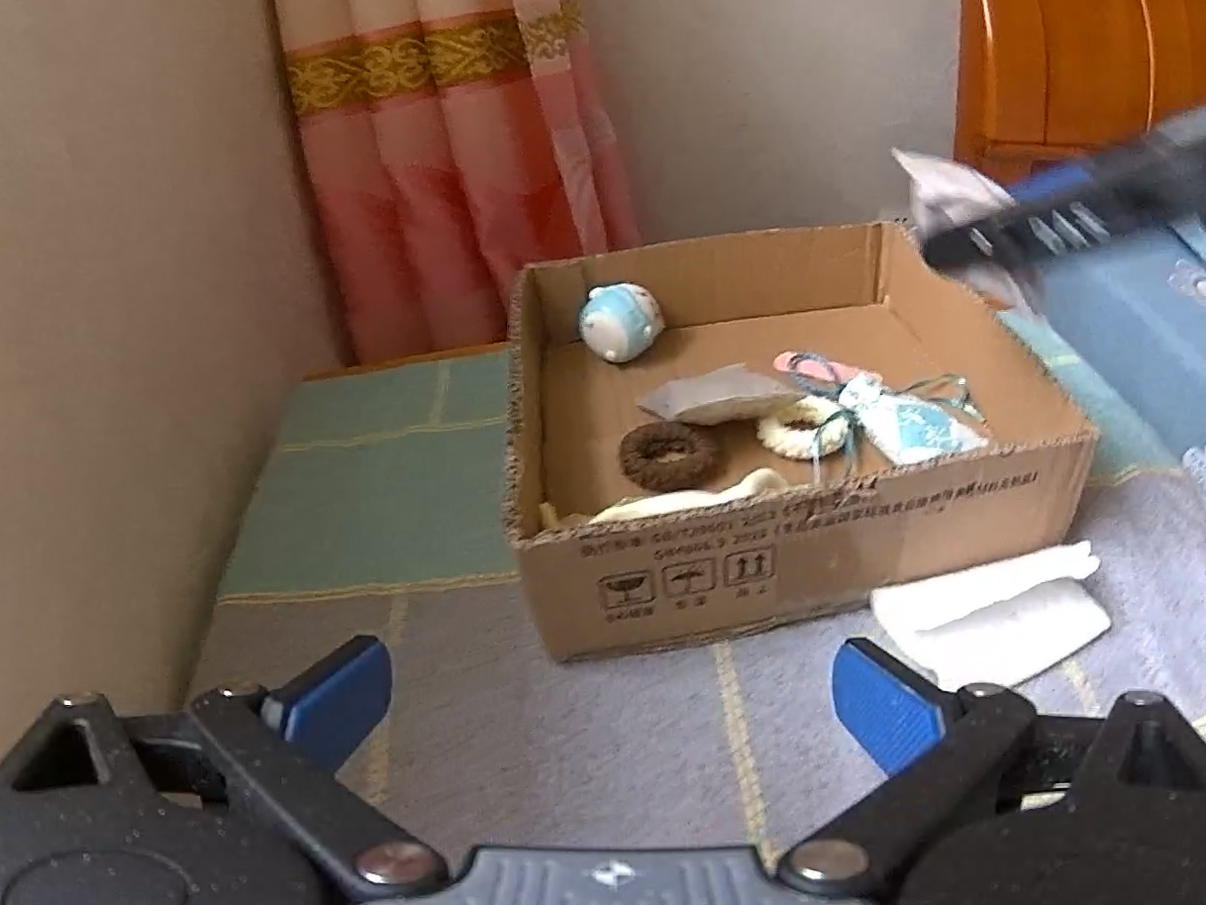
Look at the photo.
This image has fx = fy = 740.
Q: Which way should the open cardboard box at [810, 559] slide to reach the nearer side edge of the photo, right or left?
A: Right.
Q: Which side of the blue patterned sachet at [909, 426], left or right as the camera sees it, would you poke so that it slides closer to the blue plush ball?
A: Right.
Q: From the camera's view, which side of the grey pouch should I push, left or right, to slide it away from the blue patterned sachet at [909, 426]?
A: Right.
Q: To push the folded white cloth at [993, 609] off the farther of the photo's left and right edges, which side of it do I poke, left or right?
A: Right.
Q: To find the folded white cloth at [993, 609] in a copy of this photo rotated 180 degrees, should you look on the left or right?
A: Left.
